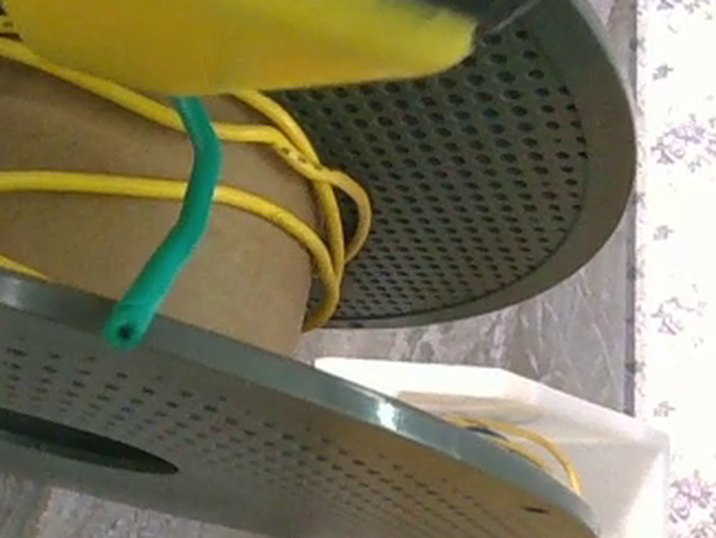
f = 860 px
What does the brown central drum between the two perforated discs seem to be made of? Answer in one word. Cardboard
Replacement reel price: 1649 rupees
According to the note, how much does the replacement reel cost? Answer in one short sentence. The replacement reel costs 1649 rupees.
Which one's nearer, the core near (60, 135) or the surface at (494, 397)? The core near (60, 135).
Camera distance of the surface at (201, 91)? 73 mm.
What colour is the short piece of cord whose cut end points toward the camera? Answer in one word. Green
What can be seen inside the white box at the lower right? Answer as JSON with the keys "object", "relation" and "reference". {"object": "yellow cable", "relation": "in", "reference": "white box"}
